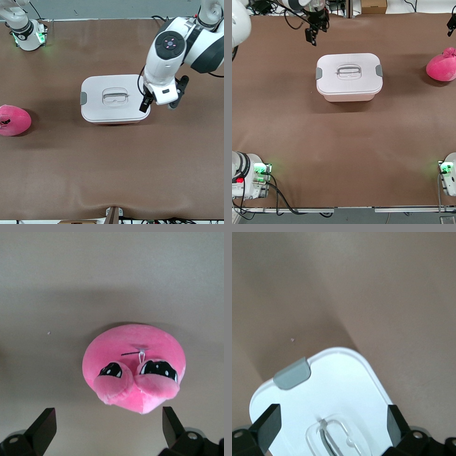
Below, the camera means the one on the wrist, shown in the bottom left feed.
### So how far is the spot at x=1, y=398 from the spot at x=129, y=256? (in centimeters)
Looks like 47.6 cm.

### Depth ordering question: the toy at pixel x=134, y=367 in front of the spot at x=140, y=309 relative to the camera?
yes

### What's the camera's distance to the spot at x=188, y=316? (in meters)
It's roughly 0.360 m from the lens.

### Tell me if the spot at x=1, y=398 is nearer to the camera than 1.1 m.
yes

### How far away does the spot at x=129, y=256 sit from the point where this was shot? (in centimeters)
Looks like 33.9 cm.

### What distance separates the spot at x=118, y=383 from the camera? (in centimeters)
It's 21.9 cm away.

